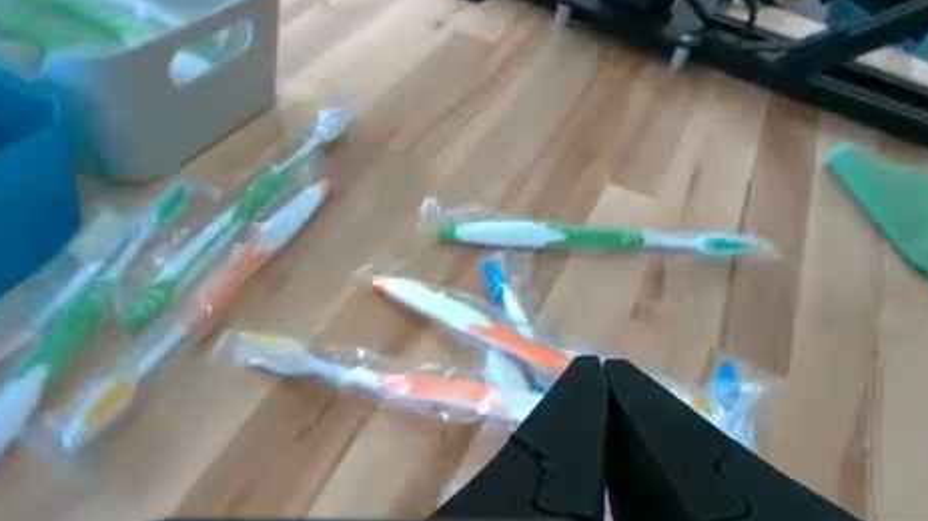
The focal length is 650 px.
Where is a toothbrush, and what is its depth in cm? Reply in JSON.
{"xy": [99, 407], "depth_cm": 25.7}
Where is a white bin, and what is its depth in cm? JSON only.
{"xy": [153, 115], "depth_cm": 32.3}
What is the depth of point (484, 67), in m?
0.490
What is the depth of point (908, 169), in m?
0.505
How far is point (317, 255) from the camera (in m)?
0.336
